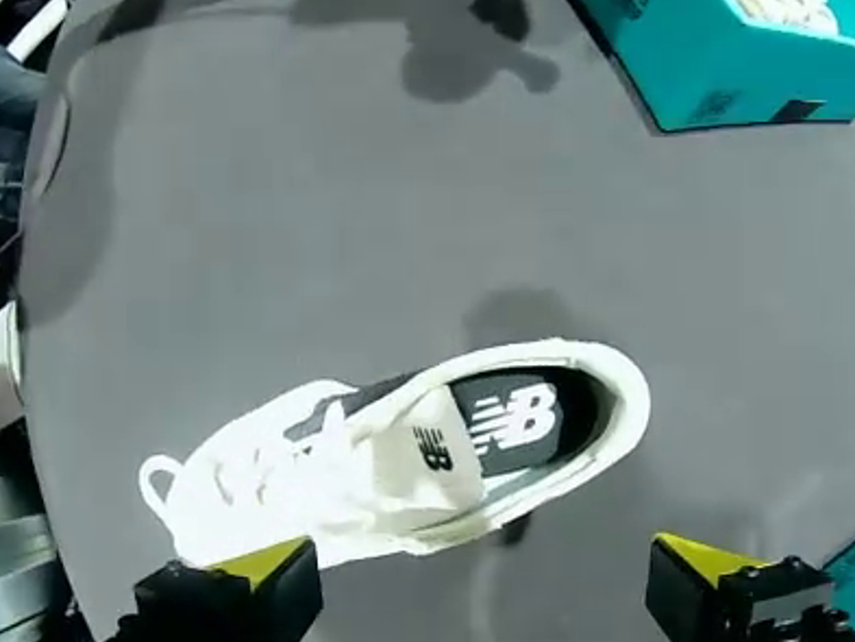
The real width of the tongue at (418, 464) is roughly 5.0 centimetres.
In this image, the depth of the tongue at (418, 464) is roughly 19.8 centimetres.
